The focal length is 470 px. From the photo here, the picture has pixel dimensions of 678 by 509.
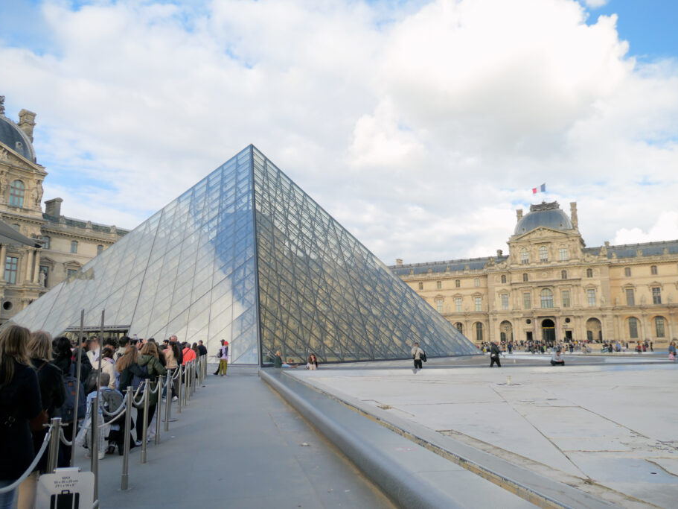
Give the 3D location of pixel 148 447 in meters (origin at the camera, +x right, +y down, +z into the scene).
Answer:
(-2.21, 2.23, 5.41)

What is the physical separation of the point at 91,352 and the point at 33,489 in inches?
135

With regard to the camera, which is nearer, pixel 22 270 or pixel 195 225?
pixel 195 225

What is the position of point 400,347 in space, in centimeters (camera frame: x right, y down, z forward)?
(268, 405, 2031)

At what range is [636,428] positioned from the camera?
215 inches

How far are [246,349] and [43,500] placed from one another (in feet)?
43.1

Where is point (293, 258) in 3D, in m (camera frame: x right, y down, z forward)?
(-1.95, 0.16, 20.06)

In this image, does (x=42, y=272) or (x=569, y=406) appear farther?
(x=42, y=272)

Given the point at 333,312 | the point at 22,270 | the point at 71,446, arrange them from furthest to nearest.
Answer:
the point at 22,270 > the point at 333,312 > the point at 71,446

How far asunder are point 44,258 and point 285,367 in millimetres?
39555

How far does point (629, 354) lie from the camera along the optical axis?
33.1 metres

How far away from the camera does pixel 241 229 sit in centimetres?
1977

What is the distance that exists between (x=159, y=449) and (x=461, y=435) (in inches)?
132

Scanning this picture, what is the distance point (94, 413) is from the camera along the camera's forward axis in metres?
3.38

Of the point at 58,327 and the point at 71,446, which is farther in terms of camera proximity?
the point at 58,327

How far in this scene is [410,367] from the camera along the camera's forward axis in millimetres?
15506

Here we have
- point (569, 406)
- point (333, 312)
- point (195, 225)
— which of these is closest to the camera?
point (569, 406)

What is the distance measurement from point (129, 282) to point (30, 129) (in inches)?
1514

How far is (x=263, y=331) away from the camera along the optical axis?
1577 centimetres

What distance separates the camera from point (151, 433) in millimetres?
5798

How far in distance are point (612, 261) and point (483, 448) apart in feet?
210

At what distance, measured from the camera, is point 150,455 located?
4.95 metres

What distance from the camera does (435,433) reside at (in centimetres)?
474
